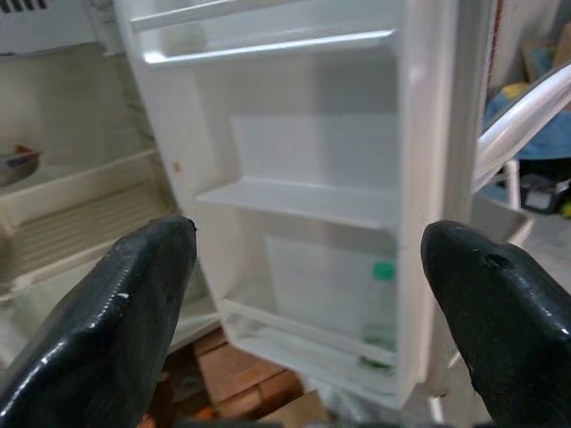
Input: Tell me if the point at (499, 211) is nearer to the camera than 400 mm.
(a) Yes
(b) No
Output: b
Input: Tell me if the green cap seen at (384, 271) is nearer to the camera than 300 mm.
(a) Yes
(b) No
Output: b
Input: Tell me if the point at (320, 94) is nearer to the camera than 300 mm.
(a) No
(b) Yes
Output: a
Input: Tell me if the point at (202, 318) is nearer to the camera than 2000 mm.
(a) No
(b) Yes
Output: b
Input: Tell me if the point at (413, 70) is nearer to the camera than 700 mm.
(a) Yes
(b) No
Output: a
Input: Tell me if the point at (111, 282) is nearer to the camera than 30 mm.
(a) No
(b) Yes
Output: a
